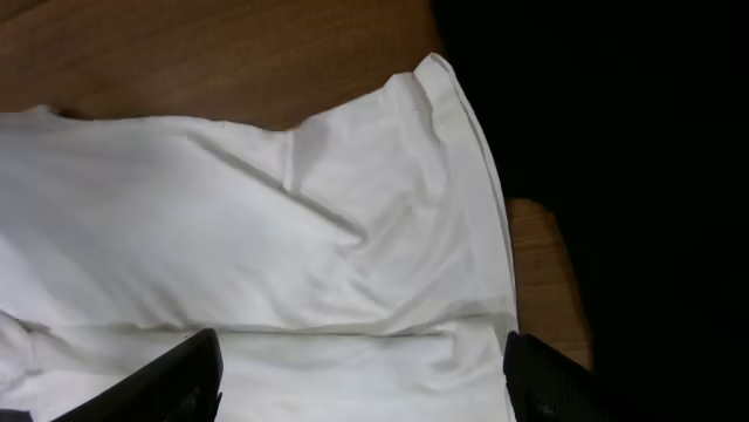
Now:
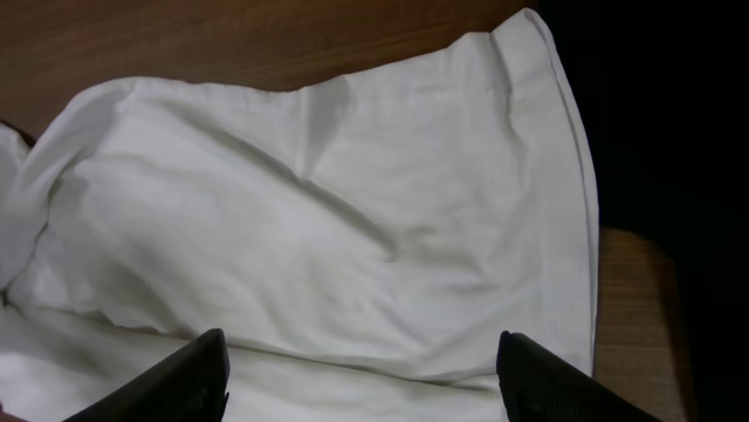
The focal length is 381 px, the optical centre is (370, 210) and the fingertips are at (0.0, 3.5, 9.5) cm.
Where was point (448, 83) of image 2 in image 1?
[387, 111]
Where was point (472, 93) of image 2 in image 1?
[404, 115]
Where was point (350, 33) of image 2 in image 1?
[315, 82]
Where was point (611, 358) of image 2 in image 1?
[528, 297]
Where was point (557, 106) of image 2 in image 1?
[461, 115]
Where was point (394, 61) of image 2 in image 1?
[347, 99]
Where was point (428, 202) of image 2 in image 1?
[385, 199]
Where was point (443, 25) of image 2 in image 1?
[380, 68]
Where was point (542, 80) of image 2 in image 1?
[450, 100]
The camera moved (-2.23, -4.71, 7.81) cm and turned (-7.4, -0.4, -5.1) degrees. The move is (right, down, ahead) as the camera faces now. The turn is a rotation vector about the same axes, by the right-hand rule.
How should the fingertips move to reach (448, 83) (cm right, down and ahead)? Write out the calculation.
In image 1: (387, 111)
Lens distortion: small
With the camera's turn undone = (387, 111) rotated by (7.4, 0.4, 5.1) degrees = (402, 58)
Shift in x = 402 − 448 = -46 px
Pixels from centre = 402 − 370 = 32 px
Depth = (focal length × move right − pixels from centre × move ahead) ÷ shift = (381 × (-2.23) − 32 × 7.81) ÷ (-46) = (-849.63 − 249.92) ÷ (-46) = -1099.55 ÷ (-46) = 23.9 cm
Right of the camera = (x − centre x) × depth ÷ focal length = (448 − 370) × 23.9 ÷ 381 = 4.9 cm
Down from the camera = (y − centre y) × depth ÷ focal length = (83 − 210) × 23.9 ÷ 381 = -8.0 cm
Offset = (right, down, depth) − fingertips = (4.9, -8.0, 23.9) − (0.0, 3.5, 9.5) = (4.9, -11.5, 14.4) cm
Would closing now pinch that exact spot? no
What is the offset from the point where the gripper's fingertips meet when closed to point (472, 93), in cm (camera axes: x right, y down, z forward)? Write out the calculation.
In image 1: (404, 115)
Lens distortion: small
With the camera's turn undone = (404, 115) rotated by (7.4, 0.4, 5.1) degrees = (419, 64)
Shift in x = 419 − 472 = -53 px
Pixels from centre = 419 − 370 = 49 px
Depth = (focal length × move right − pixels from centre × move ahead) ÷ shift = (381 × (-2.23) − 49 × 7.81) ÷ (-53) = (-849.63 − 382.69) ÷ (-53) = -1232.32 ÷ (-53) = 23.3 cm
Right of the camera = (x − centre x) × depth ÷ focal length = (472 − 370) × 23.3 ÷ 381 = 6.2 cm
Down from the camera = (y − centre y) × depth ÷ focal length = (93 − 210) × 23.3 ÷ 381 = -7.2 cm
Offset = (right, down, depth) − fingertips = (6.2, -7.2, 23.3) − (0.0, 3.5, 9.5) = (6.2, -10.7, 13.8) cm
Would closing now pinch that exact spot? no
